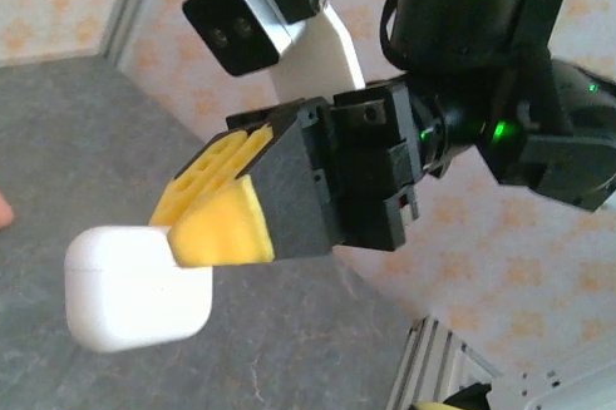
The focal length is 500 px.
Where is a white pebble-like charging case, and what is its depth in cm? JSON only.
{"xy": [131, 299], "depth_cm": 17.0}
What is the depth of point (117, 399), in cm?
45.6
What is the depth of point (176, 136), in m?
0.807
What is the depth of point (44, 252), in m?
0.525
